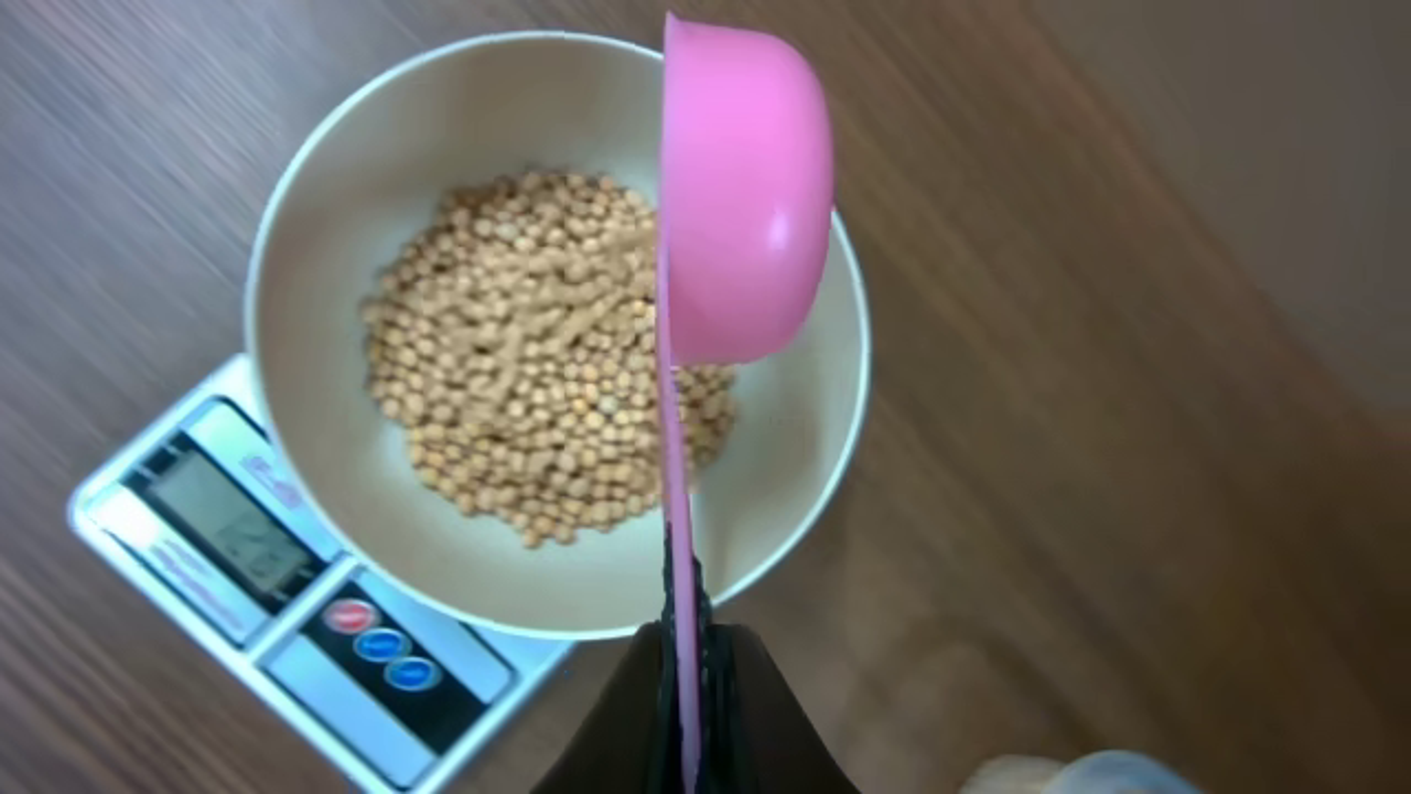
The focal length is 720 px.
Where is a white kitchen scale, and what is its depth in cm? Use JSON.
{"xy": [393, 682], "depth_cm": 24.3}
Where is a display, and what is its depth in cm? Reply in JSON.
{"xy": [192, 488], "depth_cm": 23.4}
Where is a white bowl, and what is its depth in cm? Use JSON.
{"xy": [501, 102], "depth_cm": 21.6}
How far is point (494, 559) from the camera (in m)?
0.221
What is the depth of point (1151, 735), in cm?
35.2
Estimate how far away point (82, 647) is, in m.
0.234
